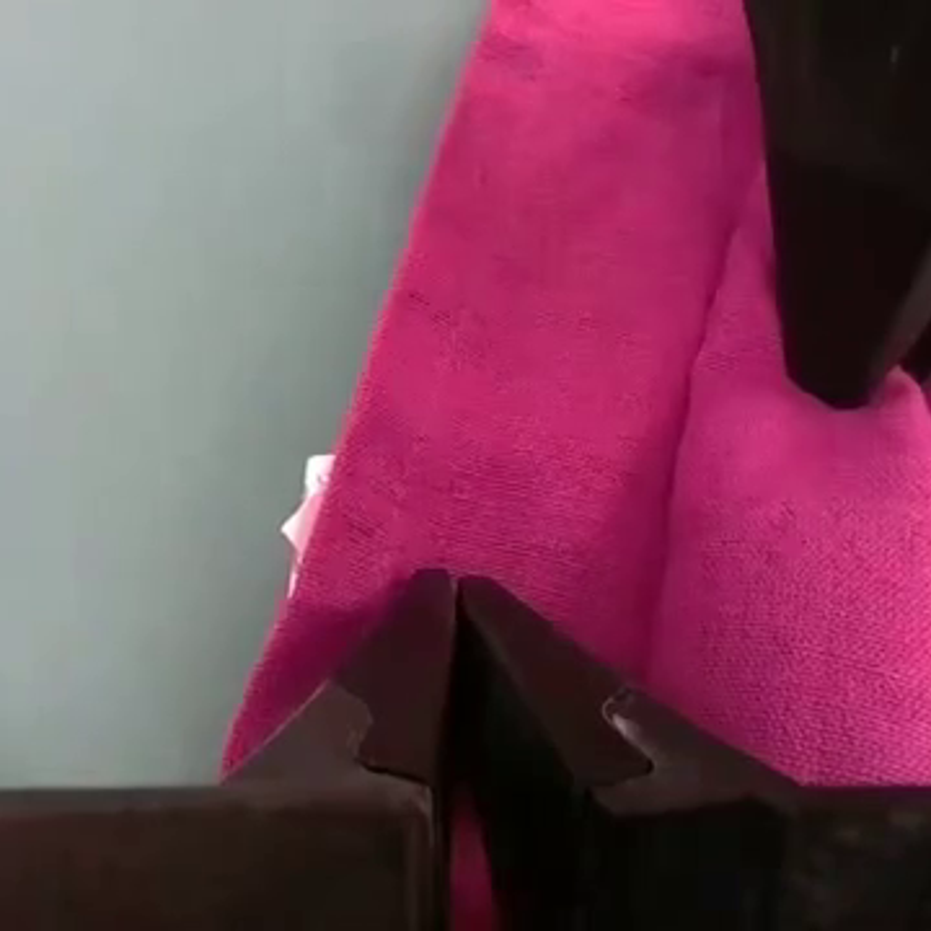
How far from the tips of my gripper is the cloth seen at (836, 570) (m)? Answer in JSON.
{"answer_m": 0.046}

